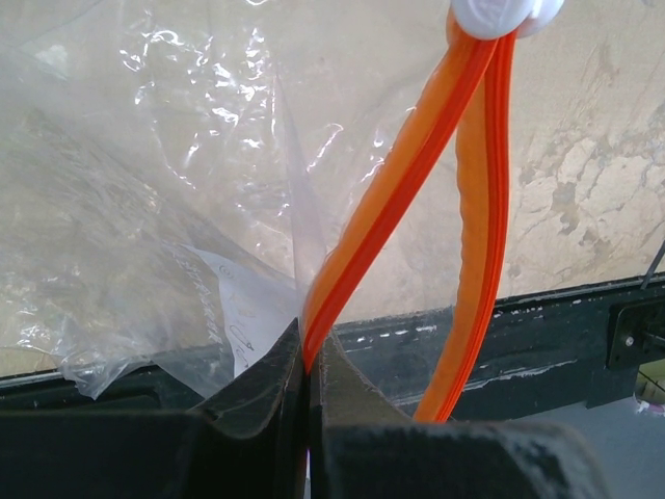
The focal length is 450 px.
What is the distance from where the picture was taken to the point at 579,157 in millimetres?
368

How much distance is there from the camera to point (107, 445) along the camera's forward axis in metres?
0.031

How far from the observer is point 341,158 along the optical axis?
0.302 m

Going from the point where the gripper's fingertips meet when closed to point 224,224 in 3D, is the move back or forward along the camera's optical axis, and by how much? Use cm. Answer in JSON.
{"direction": "forward", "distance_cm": 14.0}

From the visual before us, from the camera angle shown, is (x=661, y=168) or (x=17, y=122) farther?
(x=661, y=168)

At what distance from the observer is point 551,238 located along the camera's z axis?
1.256ft

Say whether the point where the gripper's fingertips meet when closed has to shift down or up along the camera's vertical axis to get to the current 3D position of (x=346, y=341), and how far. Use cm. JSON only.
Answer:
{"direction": "down", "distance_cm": 4.5}

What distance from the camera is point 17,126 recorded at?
23.8 cm

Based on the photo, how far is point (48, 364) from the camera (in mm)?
277

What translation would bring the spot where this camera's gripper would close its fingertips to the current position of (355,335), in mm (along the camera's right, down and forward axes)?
(24, 40, 195)

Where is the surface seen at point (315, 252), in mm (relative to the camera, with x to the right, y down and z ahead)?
(-12, 2, 316)

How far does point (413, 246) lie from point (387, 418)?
275 mm

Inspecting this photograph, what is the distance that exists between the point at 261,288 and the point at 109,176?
4.59 inches

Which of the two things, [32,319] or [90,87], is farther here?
[32,319]

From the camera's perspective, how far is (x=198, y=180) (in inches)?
10.86

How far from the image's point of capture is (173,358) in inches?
11.83

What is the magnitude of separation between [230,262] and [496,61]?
23.7 cm

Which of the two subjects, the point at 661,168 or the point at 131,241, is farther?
the point at 661,168

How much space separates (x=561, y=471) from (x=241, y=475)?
0.031 metres

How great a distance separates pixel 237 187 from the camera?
0.285 metres

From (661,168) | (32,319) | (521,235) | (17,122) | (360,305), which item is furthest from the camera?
(661,168)

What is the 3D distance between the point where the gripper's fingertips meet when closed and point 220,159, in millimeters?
164

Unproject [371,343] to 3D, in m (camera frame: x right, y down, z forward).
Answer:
(0.030, 0.073, 0.349)

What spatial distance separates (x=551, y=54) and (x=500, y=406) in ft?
0.985

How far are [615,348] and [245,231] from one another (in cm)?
37.9

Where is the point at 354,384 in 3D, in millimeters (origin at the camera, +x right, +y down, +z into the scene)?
(4, 27, 89)

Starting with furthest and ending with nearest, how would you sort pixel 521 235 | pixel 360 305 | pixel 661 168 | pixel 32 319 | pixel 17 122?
pixel 661 168
pixel 521 235
pixel 360 305
pixel 32 319
pixel 17 122
